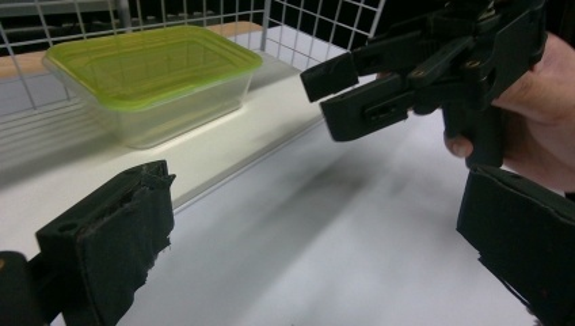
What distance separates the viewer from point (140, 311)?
15.8 centimetres

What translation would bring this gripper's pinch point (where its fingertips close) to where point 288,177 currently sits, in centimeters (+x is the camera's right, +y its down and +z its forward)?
(-0.9, 0.6, 14.7)

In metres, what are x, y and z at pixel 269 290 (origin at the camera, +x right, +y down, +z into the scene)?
(-0.010, 0.078, 0.180)

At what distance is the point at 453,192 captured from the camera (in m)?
0.287

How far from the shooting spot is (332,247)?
8.36 inches

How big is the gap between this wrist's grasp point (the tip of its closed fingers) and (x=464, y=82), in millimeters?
82

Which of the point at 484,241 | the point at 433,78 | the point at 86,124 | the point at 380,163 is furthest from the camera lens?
the point at 380,163

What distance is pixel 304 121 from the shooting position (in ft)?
1.011

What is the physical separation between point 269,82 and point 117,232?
0.319 meters

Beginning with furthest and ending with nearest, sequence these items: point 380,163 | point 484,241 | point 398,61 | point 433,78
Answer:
1. point 380,163
2. point 398,61
3. point 433,78
4. point 484,241

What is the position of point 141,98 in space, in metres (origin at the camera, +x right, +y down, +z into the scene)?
(-0.097, -0.043, 0.197)

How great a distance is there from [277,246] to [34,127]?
21.0cm

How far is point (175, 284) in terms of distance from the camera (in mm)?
173

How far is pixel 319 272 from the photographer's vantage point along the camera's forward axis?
0.642 feet

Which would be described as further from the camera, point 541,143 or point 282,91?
point 282,91

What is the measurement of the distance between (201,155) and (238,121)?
0.061 meters

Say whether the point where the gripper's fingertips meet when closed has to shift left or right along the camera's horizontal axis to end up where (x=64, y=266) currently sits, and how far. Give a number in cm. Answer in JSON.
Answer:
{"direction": "left", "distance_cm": 5.0}

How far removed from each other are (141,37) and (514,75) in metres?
0.300

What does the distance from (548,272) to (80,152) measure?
0.261 metres

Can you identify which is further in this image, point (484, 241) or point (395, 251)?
point (395, 251)

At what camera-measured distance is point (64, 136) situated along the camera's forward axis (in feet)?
0.740

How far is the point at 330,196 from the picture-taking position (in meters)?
0.252

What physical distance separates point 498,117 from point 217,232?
0.205 metres

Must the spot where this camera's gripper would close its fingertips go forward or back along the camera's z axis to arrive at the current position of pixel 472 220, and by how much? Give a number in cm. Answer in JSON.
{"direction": "back", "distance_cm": 3.1}

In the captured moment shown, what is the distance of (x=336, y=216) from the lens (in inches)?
9.27

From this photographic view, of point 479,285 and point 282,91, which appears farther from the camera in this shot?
point 282,91

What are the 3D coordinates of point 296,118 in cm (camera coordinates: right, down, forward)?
(1.1, -4.6, 30.8)
